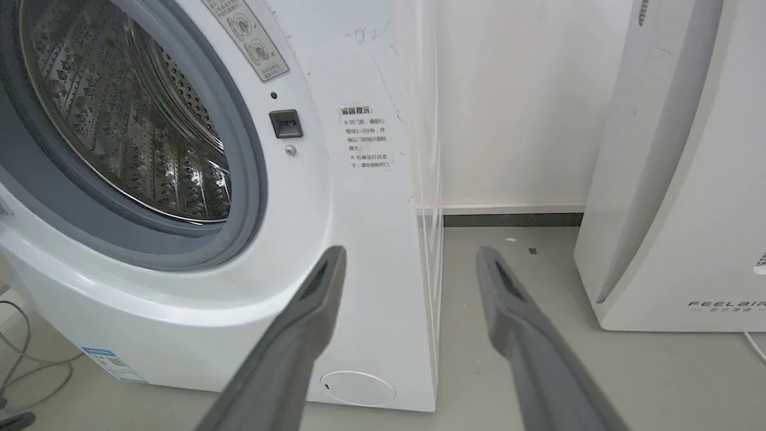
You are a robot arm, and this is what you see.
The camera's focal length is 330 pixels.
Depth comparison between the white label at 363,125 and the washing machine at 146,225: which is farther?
the washing machine
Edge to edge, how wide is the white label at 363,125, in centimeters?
about 3.2 cm
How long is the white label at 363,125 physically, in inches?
about 1.9 in
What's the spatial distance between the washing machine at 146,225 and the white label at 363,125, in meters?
about 0.396 m
